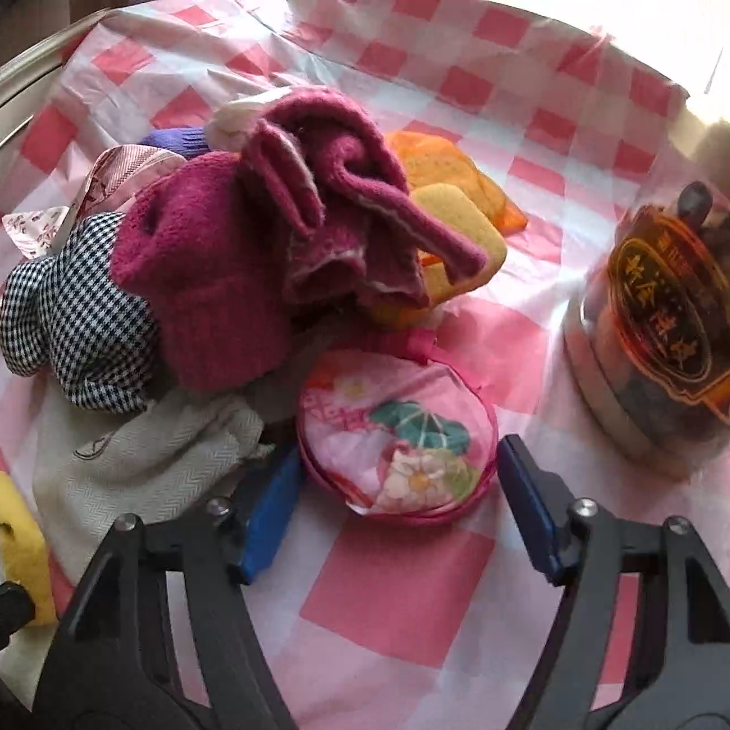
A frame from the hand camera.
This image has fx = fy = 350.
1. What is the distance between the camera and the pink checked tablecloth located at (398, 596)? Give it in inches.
3.8 inches
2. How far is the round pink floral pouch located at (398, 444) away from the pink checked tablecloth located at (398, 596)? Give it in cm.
5.5 centimetres
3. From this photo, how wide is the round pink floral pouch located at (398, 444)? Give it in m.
0.068 metres
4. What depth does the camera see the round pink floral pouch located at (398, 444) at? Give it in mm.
103 millimetres
